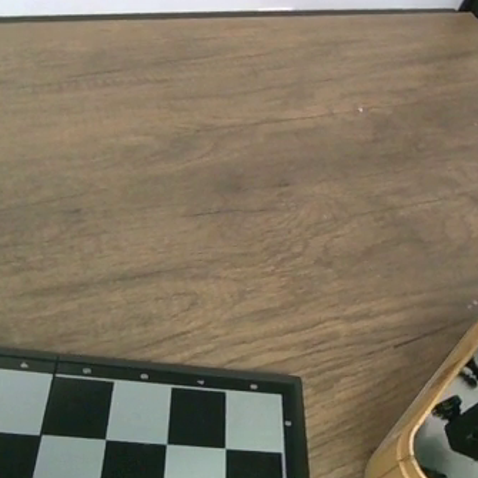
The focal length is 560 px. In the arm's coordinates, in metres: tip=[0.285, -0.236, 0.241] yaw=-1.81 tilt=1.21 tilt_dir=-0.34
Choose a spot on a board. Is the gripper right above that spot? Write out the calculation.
Board: pixel (117, 450)
Going straight down, the gripper lands: below the picture
Error right in the picture ≈ -0.016 m
Error up in the picture ≈ 0.064 m
Picture right, in the arm's axes = (cos(yaw), sin(yaw)) = (cos(-1.81), sin(-1.81)) = (-0.237, -0.972)
Picture up, in the arm's axes = (-sin(yaw), cos(yaw)) = (0.972, -0.237)
Move = error right × picture right + error up × picture up = -0.016 × (-0.237, -0.972) + 0.064 × (0.972, -0.237) = (0.066, 0.000) m
Goal = tip + move = (0.285, -0.236) + (0.066, 0.000) = (0.351, -0.236) m
Distance to move = √(0.066² + 0.000²) = 0.066 m
Lined up (within 0.02 m)? 0.066 ≥ 0.02, so no
